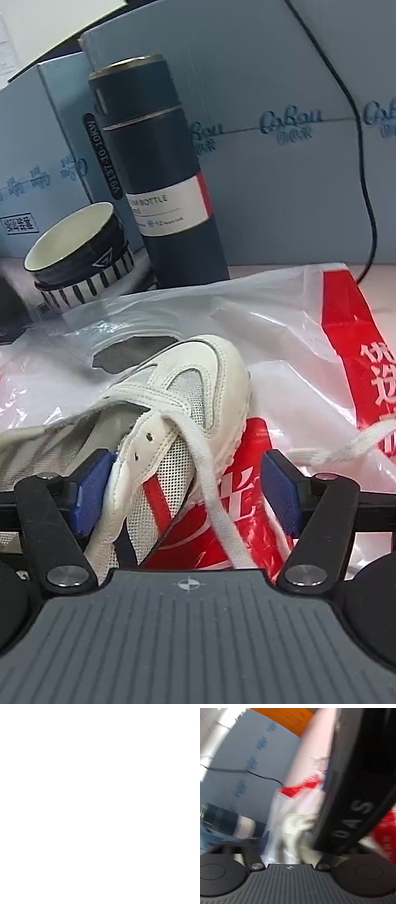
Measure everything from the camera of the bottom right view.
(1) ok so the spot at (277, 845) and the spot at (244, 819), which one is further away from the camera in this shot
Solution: the spot at (244, 819)
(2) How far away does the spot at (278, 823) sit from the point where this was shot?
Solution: 10.5in
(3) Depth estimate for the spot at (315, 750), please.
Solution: 12.7in
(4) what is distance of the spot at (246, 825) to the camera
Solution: 10.8in
